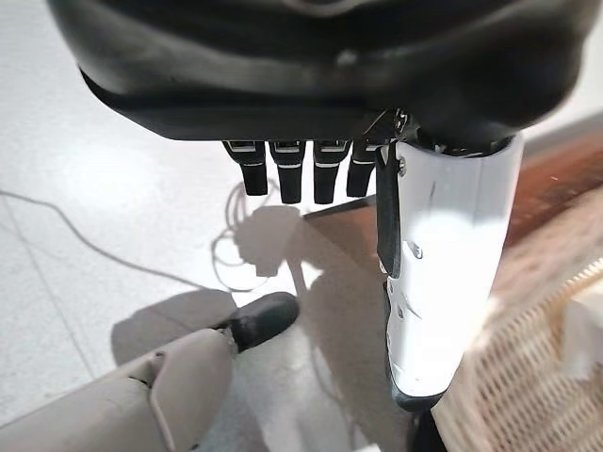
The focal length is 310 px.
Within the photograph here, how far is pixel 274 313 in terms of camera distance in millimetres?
490

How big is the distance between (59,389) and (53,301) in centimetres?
12.6

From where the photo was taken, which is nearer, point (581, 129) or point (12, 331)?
point (12, 331)

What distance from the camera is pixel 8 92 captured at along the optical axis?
485mm

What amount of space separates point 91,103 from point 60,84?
0.194ft

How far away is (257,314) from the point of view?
485 millimetres

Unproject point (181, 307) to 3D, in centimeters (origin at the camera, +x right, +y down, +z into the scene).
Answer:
(-20.2, 13.6, 48.1)

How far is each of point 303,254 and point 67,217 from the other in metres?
0.378

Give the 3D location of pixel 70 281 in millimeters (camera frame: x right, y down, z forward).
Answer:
(-363, 90, 461)

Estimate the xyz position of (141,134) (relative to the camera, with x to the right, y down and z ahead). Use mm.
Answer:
(-282, -148, 512)

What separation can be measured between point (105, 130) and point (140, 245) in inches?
7.97

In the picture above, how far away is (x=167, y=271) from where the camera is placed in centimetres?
48.6

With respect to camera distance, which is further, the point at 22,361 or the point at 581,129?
the point at 581,129

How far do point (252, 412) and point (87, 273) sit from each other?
334 millimetres

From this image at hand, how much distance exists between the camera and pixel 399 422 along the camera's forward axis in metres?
0.503

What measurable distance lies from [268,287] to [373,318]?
0.191 m

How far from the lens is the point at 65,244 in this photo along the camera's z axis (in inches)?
18.39

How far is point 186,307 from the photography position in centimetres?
48.2

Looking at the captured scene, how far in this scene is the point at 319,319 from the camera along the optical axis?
0.513m

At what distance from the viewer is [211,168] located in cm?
52.3
